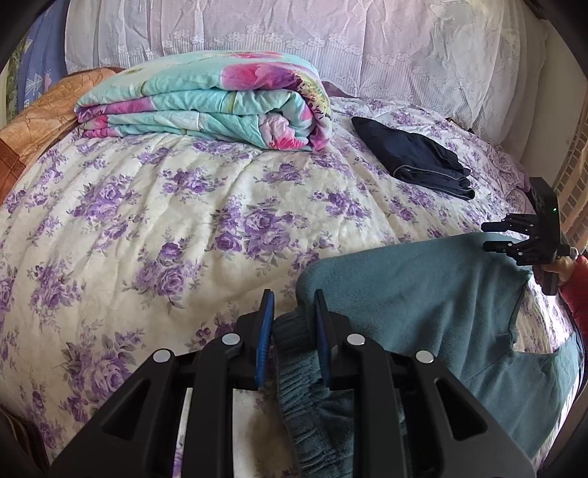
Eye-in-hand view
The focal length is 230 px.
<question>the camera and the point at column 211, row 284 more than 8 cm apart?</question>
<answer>Yes</answer>
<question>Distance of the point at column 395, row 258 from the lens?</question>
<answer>17.1 cm</answer>
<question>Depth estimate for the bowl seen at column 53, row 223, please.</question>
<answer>This photo doesn't show any bowl.</answer>
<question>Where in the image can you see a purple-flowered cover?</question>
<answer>column 183, row 227</answer>
